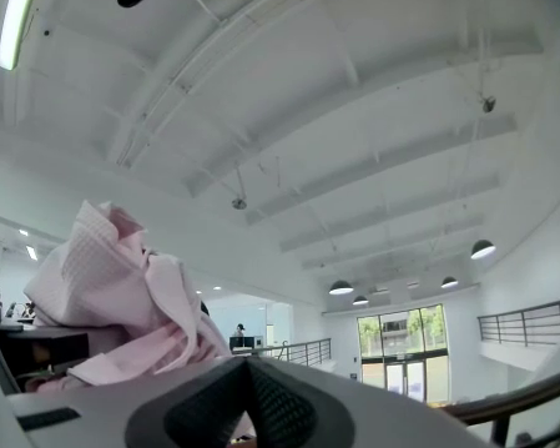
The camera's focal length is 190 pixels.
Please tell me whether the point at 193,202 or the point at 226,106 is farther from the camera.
The point at 193,202.
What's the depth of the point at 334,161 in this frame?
3.06 m.
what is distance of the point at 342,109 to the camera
2.12 m.
